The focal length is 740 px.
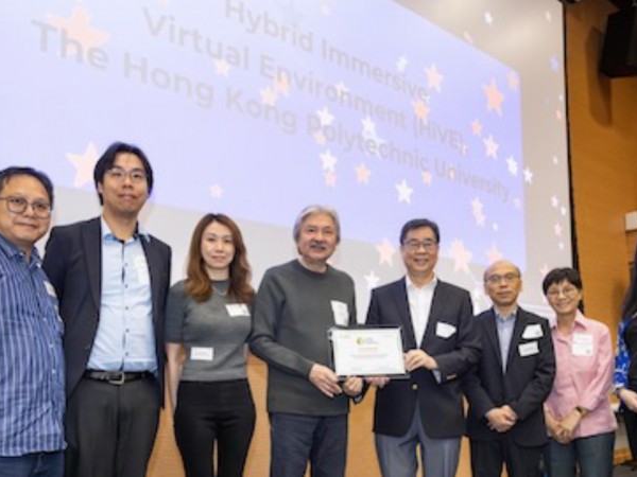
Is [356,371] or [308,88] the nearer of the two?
[356,371]

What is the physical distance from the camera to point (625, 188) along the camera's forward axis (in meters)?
6.76

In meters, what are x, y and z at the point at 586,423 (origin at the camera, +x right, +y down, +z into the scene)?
(1.09, 0.75, 3.05)

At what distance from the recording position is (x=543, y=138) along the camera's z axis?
5.36m

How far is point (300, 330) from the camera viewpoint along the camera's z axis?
2.56 m

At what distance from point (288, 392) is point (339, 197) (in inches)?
55.3

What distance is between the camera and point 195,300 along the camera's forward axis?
244 centimetres

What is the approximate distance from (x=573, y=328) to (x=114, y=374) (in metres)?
2.02

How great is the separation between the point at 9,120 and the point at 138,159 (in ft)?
2.02

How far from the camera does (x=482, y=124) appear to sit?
4727 mm

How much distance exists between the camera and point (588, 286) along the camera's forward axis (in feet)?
19.6

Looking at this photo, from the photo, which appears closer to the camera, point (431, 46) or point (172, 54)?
point (172, 54)

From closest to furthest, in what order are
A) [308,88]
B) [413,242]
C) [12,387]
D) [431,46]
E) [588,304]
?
1. [12,387]
2. [413,242]
3. [308,88]
4. [431,46]
5. [588,304]

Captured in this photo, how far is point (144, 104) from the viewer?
295 centimetres

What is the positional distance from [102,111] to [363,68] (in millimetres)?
1626

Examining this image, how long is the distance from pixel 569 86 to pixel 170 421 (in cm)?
446

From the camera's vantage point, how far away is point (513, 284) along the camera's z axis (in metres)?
3.01

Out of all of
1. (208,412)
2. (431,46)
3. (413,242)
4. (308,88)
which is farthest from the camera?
(431,46)

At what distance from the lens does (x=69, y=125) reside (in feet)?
8.85

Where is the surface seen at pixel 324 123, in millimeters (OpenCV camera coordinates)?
(28, -568, 3667)

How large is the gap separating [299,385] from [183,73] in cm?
142

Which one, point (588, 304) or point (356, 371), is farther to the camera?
point (588, 304)

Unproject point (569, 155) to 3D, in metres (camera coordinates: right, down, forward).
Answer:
(1.98, -0.66, 5.90)
